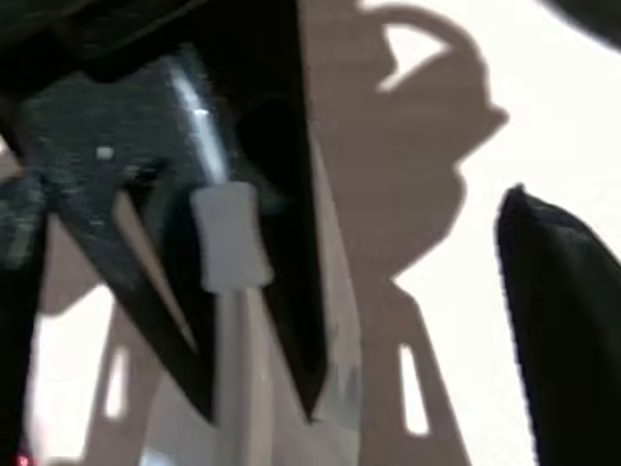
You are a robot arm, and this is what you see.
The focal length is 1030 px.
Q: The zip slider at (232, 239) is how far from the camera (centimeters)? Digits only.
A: 13.2
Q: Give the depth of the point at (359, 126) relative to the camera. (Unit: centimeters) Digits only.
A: 27.1
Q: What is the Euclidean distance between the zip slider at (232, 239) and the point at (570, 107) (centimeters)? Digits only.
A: 16.3
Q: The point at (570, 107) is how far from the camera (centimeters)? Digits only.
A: 27.3
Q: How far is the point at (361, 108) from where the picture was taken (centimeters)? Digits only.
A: 27.2
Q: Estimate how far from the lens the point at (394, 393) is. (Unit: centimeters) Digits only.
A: 25.7
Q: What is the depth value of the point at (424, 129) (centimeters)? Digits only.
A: 27.1
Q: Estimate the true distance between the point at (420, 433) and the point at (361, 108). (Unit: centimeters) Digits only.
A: 8.4
